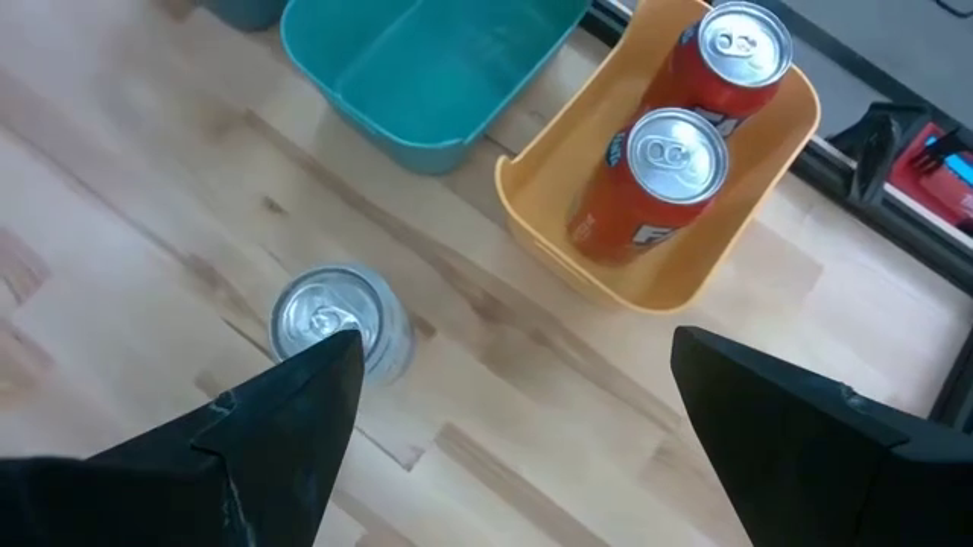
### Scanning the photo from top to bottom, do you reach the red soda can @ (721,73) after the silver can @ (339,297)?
No.

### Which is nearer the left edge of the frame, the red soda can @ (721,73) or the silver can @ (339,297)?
The silver can.

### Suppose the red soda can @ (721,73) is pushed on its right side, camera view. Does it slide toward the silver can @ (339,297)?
Yes.

